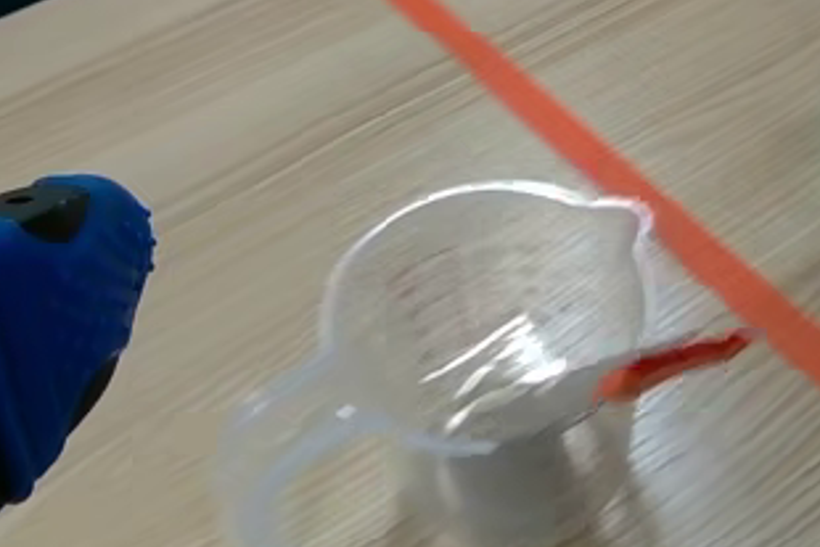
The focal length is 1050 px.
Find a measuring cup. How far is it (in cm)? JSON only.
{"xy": [485, 289], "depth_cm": 34.0}
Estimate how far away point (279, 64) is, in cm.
52.2
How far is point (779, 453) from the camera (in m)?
0.340
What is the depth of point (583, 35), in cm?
51.0
